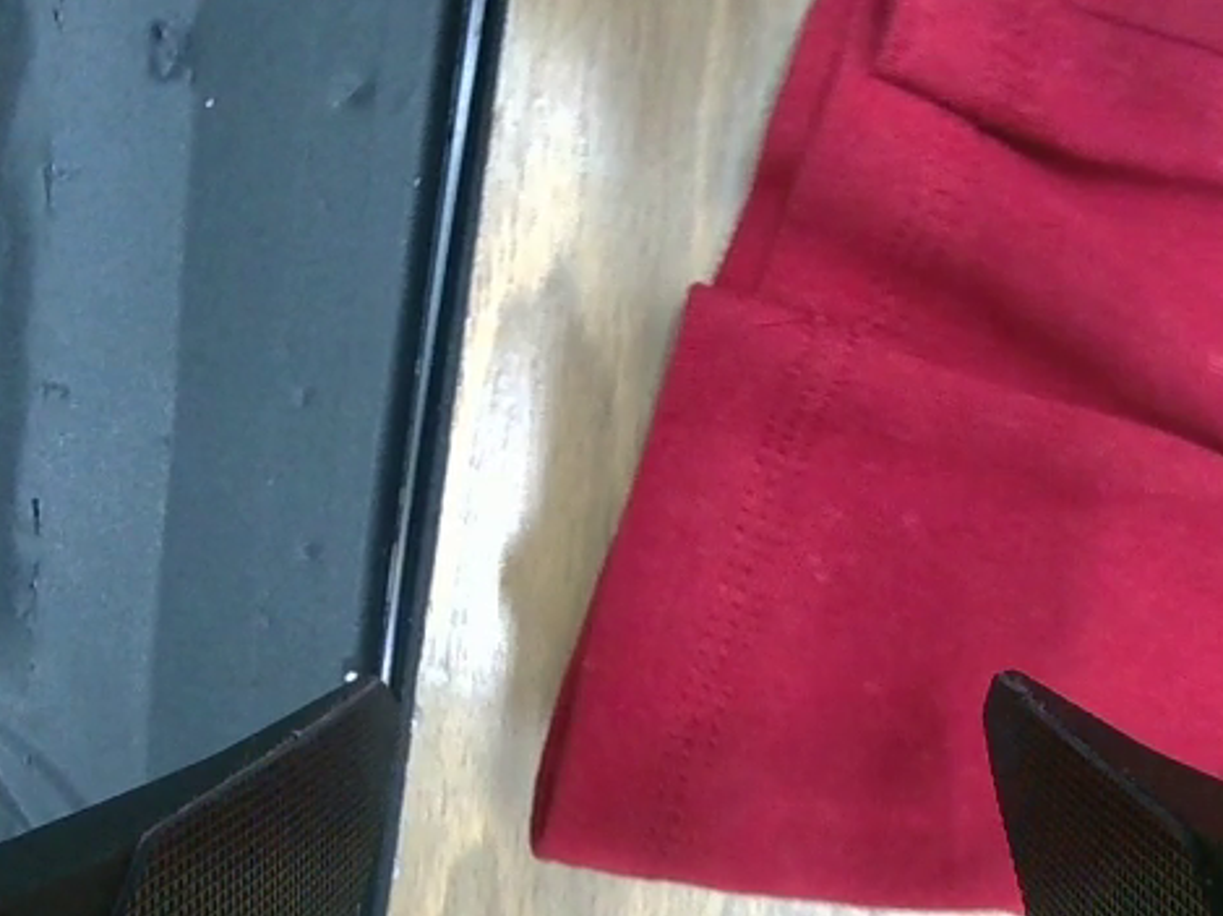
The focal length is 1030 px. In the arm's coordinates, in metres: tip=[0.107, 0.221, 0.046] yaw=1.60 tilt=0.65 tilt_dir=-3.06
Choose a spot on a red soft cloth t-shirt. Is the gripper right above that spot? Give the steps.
Red soft cloth t-shirt: at (1114, 358)
Going straight down, the gripper lands at: (694, 642)
Gap right in the picture ≈ 0.067 m
Gap up in the picture ≈ 0.047 m
Picture right, in the arm's axes = (cos(yaw), sin(yaw)) = (cos(1.60), sin(1.60)) = (-0.029, 1.000)
Picture up, in the arm's axes = (-sin(yaw), cos(yaw)) = (-1.000, -0.029)
Move = gap right × picture right + gap up × picture up = 0.067 × (-0.029, 1.000) + 0.047 × (-1.000, -0.029) = (-0.049, 0.066) m
New position = tip + move = (0.107, 0.221) + (-0.049, 0.066) = (0.058, 0.287) m
Length of the move = √((-0.049)² + 0.066²) = 0.082 m
Lined up (within 0.02 m)? 0.082 ≥ 0.02, so no
